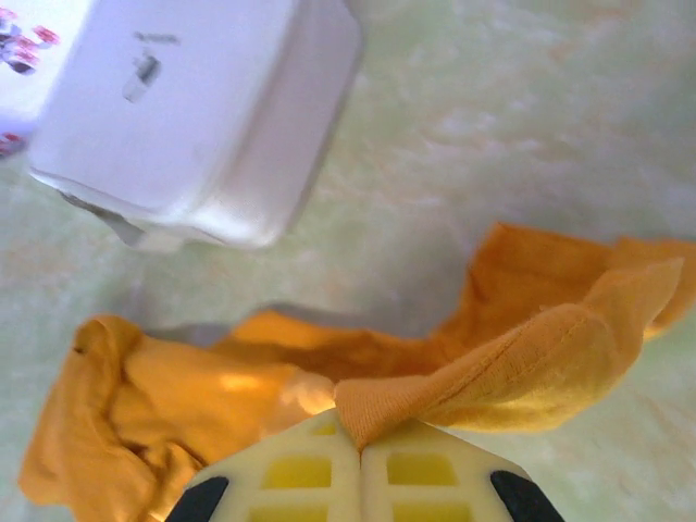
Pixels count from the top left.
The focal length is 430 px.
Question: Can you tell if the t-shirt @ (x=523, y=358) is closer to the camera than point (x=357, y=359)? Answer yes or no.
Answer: Yes.

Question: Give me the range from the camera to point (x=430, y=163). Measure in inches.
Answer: 11.7

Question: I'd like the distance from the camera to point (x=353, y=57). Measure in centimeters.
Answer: 35.0

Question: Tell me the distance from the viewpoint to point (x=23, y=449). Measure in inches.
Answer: 16.5

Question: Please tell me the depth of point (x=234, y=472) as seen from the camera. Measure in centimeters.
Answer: 6.5

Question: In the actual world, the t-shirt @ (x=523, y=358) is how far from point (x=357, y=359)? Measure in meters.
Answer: 0.180

